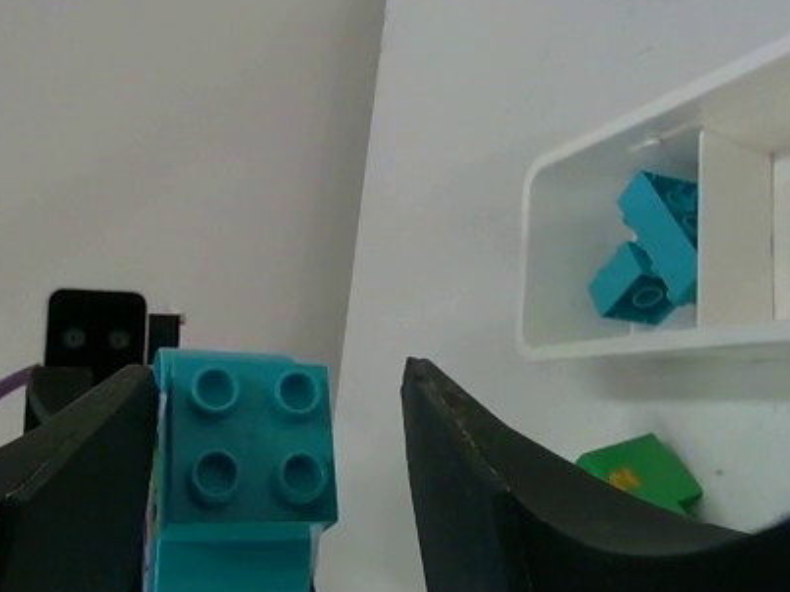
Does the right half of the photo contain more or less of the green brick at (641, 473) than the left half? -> more
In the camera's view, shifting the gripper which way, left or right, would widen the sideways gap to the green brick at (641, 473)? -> left
